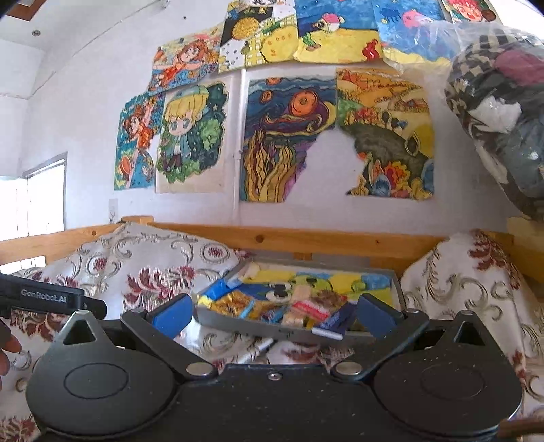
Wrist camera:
true distance pixel (x=202, y=45) to pixel (x=305, y=126) (cm): 51.5
true distance pixel (x=435, y=86) to pixel (x=151, y=133) (cm): 94.1
true distance pixel (x=406, y=237) to pixel (x=170, y=330) (cm): 56.8
pixel (x=305, y=126) vs pixel (x=151, y=133) nearer: pixel (x=305, y=126)
pixel (x=170, y=330) z-depth (cm): 10.1
depth diff pixel (x=406, y=237) - pixel (x=349, y=351) (cm): 20.4
pixel (x=435, y=86) range from camera (cm): 52.2
pixel (x=202, y=45) observed depth (cm): 69.6
